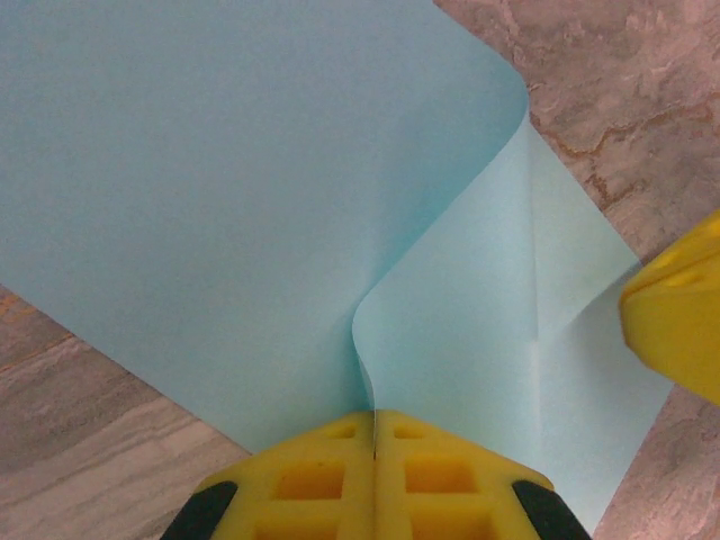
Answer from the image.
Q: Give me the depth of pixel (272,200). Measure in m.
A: 0.087 m.
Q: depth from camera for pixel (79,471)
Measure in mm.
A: 75 mm.
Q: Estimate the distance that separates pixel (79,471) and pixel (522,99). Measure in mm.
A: 122 mm.
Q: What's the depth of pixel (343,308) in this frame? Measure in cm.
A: 9.2 cm.
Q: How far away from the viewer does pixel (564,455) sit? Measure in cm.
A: 11.6 cm.
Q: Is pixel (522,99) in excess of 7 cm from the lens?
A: Yes.
